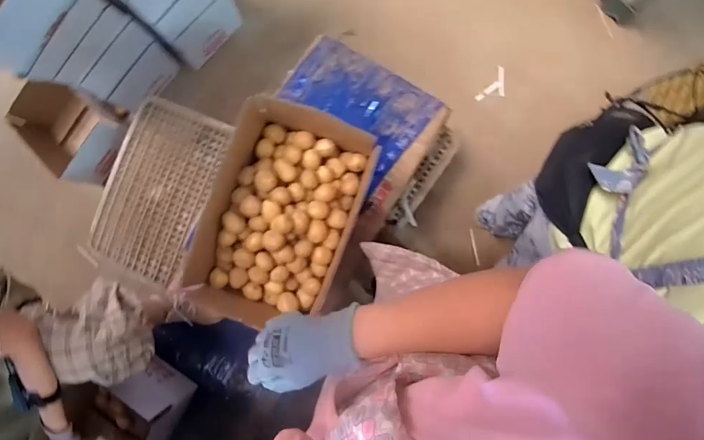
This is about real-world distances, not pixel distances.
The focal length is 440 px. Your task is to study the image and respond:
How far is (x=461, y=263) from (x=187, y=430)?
1.015 meters

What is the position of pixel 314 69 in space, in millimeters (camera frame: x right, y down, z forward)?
(-94, -378, 1066)

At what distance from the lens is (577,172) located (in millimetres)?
628

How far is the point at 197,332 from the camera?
40.95 inches

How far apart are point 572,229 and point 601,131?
0.543ft

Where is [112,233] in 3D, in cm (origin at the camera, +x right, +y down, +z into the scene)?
(-70.4, 3.5, 116.9)

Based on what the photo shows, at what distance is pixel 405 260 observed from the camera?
2.547ft

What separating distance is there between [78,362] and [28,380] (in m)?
0.110

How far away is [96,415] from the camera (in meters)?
0.984

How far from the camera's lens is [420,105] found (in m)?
1.076

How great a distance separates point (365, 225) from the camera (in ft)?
3.395

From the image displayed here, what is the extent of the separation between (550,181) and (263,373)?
53.2 cm

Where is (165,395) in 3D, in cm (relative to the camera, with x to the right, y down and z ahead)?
(-40.9, 38.2, 85.4)

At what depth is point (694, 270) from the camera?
38.2 cm

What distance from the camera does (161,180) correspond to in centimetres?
117.1

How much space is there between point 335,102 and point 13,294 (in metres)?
0.854

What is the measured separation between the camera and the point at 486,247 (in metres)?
1.421
